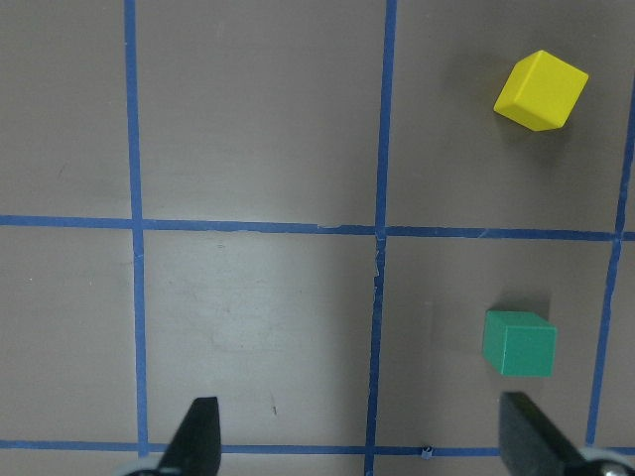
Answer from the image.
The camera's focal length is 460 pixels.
The camera sees the spot at pixel column 19, row 279 at a depth of 45.5 centimetres.
From where the picture was taken, the spot at pixel column 269, row 165 is about 44.4 centimetres away.
The z-distance from the camera to the spot at pixel column 411, row 295 is 46.8 centimetres.
